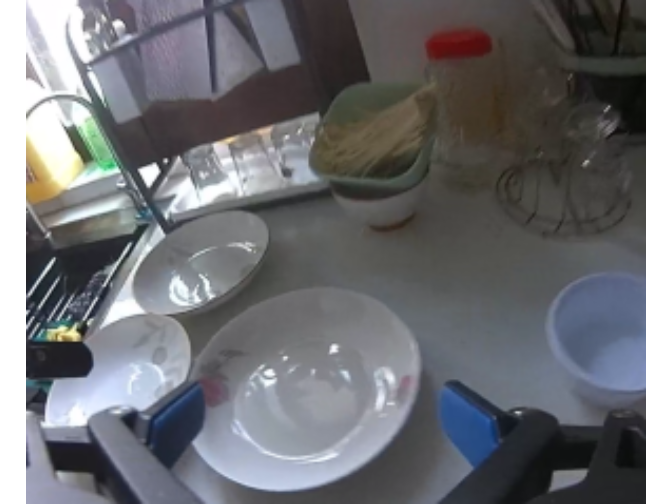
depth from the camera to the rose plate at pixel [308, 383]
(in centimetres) 37.9cm.
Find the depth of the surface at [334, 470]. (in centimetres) 28.9cm.
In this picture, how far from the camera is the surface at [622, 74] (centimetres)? 47.9cm.
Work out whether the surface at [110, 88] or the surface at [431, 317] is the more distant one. The surface at [110, 88].
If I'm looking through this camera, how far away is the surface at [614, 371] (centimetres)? 31.1cm.
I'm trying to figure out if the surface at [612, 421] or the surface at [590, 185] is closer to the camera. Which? The surface at [612, 421].
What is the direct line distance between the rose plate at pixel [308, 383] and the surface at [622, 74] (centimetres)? 55.1cm.
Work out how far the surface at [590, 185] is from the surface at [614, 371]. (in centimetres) 19.5cm.
